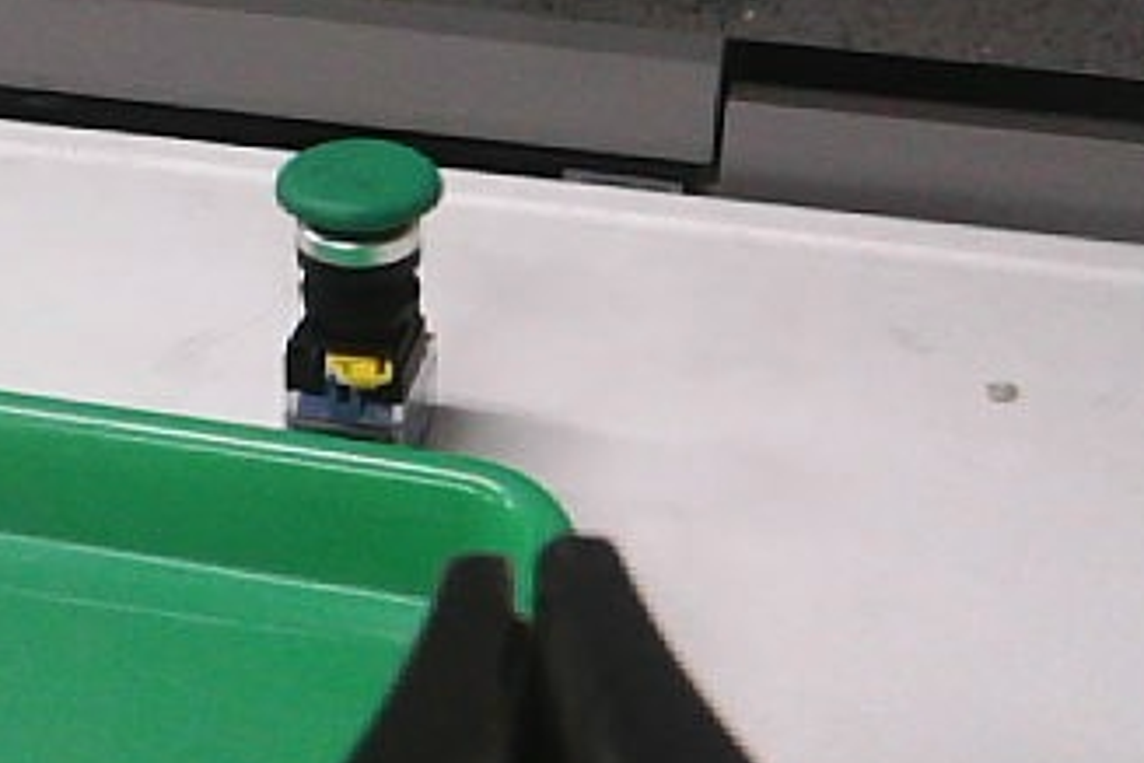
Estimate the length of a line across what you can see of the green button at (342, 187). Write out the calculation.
Real size ~ 3.6 cm
Edge pixels: (278, 187), (439, 187)
Size in the image = 439 - 278 = 161 px
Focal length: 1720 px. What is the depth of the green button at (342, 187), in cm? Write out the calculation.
Depth = focal length * real size / size in the image = 1720 * 3.6 / 161 = 38.5 cm
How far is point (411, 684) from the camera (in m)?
0.094
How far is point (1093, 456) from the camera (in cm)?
43.8
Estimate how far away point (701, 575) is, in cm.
39.3
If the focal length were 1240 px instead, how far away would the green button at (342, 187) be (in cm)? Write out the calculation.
Depth = focal length * real size / size in the image = 1240 * 3.6 / 161 = 27.7 cm
